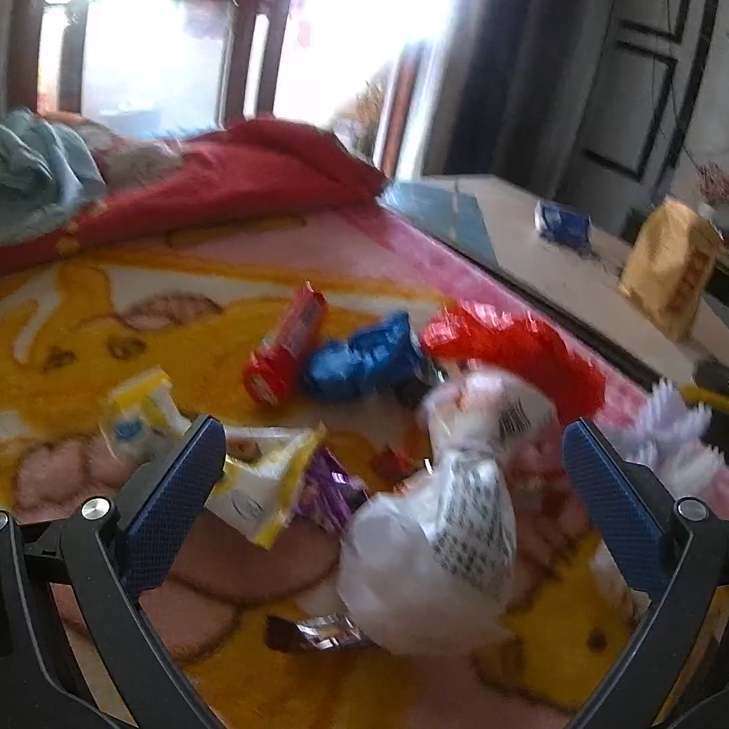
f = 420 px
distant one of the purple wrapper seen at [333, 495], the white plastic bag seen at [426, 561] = the purple wrapper
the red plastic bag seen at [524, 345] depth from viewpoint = 24 centimetres
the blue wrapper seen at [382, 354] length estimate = 8 centimetres
